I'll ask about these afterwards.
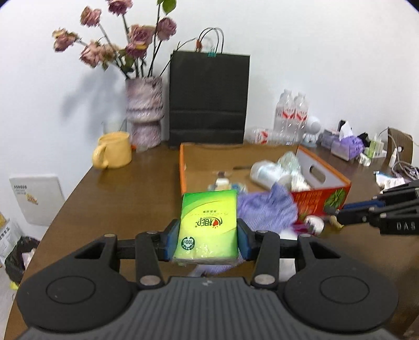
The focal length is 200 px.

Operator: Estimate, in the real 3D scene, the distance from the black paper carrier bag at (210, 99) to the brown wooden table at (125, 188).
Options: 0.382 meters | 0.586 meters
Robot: 0.382 meters
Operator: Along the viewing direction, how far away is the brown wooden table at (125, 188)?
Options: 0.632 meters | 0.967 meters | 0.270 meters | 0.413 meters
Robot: 0.413 meters
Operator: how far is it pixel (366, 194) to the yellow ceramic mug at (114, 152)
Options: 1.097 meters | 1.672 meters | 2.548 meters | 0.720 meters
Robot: 0.720 meters
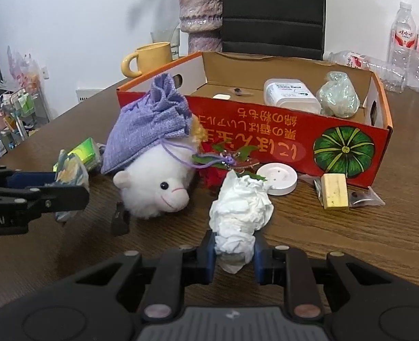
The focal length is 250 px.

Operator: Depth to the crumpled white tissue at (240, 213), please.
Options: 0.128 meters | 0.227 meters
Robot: 0.128 meters
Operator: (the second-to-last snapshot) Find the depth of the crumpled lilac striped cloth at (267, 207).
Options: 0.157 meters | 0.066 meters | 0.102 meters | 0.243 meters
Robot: 0.243 meters
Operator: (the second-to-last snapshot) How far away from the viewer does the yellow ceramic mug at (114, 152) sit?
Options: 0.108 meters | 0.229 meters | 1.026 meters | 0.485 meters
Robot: 0.485 meters
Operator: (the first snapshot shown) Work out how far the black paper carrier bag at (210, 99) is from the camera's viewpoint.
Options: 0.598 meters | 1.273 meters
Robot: 0.598 meters
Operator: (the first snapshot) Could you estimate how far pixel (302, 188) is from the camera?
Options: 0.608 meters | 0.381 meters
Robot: 0.381 meters
